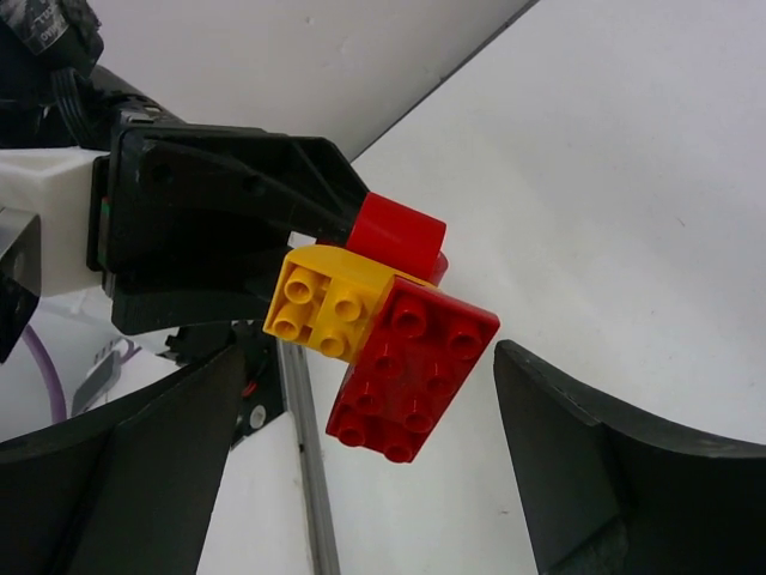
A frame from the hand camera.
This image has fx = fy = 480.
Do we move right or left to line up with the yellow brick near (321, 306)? left
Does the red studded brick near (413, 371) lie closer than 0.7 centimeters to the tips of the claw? no
